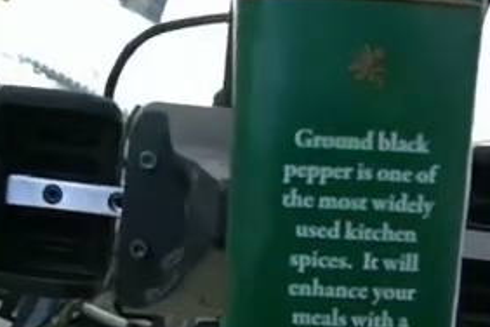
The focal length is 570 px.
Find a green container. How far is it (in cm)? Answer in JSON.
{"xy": [357, 30], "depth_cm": 6.8}
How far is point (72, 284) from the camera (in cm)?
17.5
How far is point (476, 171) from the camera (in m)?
0.172
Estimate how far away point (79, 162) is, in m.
0.174
